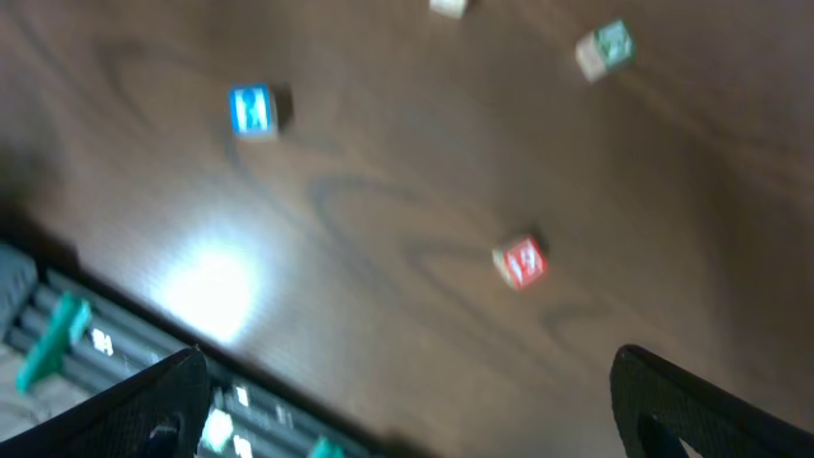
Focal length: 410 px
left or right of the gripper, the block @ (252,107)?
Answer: left
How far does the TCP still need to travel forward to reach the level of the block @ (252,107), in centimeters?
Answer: 25.8
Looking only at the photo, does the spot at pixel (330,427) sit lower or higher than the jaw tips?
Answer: lower
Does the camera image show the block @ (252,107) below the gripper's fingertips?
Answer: no
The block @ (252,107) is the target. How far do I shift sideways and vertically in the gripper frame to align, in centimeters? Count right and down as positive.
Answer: -11.9, -2.3
